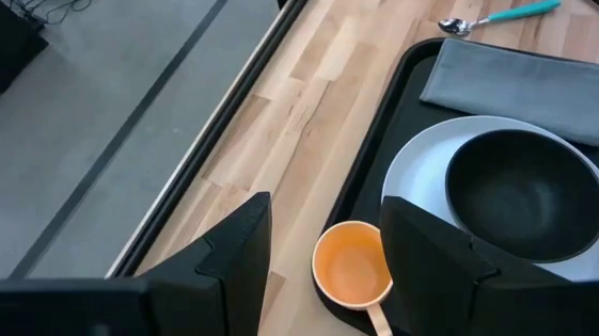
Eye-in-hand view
Along the gripper's pointing direction, the cup located at (353,268) lies ahead of the fingertips by 249 mm.
Depth aside, aligning with the cup located at (353,268) needs a move of 61 mm right and 227 mm down.
